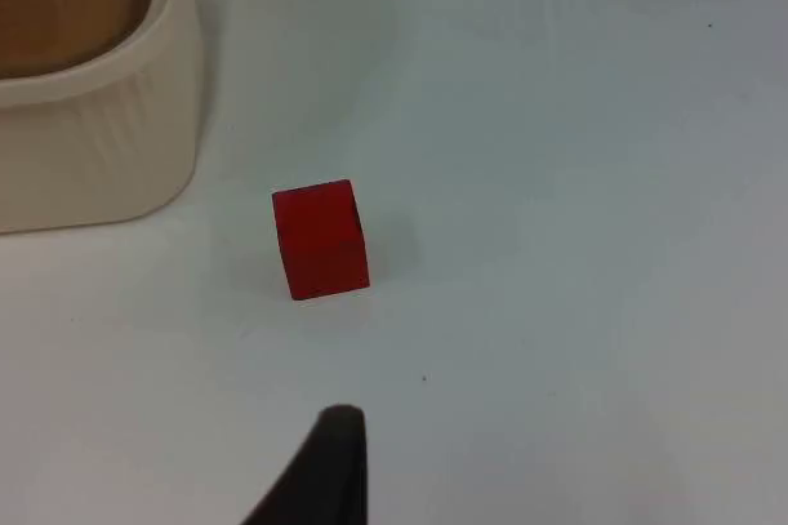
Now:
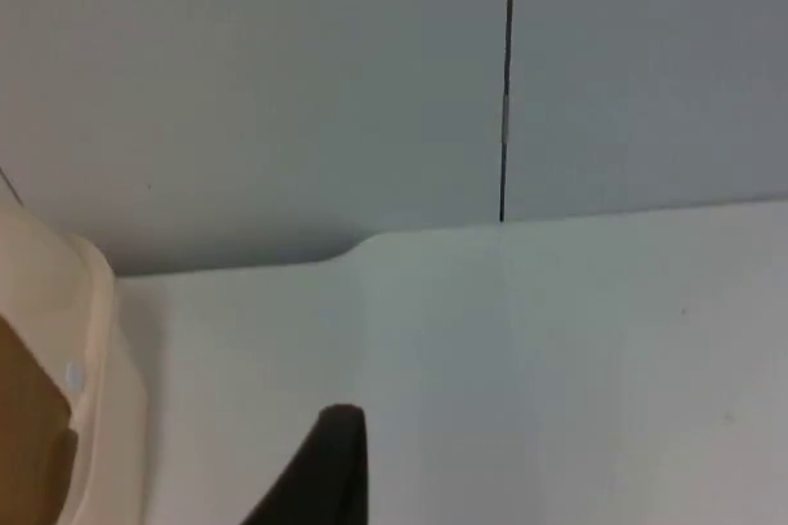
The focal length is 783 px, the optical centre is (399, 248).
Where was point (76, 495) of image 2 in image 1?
[155, 14]
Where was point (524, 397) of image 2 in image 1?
[555, 76]
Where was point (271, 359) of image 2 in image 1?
[321, 43]
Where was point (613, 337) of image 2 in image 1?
[643, 40]
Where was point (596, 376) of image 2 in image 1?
[624, 64]
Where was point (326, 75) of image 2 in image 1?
out of view
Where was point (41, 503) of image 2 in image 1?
[124, 15]
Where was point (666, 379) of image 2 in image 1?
[690, 68]
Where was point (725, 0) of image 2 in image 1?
out of view
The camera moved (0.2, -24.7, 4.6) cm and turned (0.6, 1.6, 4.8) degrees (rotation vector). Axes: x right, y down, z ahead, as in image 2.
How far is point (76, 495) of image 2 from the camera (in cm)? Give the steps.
Same point in image 1: (155, 14)
Lens distortion: small
With the camera's turn undone = (155, 14) rotated by (-0.6, -1.6, -4.8) degrees = (113, 43)
Disparity in y = 43 - 495 = -452 px
Pixels from centre = 43 - 248 = -205 px
Depth = (focal length * move down - pixels from centre * move ahead) / disparity = (783 * (-24.7) - (-205) * 4.6) / (-452) = (-19340.1 - (-943)) / (-452) = -18397.1 / (-452) = 40.7 cm
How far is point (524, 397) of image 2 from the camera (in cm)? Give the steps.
Same point in image 1: (555, 76)
Lens distortion: small
With the camera's turn undone = (555, 76) rotated by (-0.6, -1.6, -4.8) degrees = (518, 74)
Disparity in y = 74 - 397 = -323 px
Pixels from centre = 74 - 248 = -174 px
Depth = (focal length * move down - pixels from centre * move ahead) / disparity = (783 * (-24.7) - (-174) * 4.6) / (-323) = (-19340.1 - (-800.4)) / (-323) = -18539.7 / (-323) = 57.4 cm
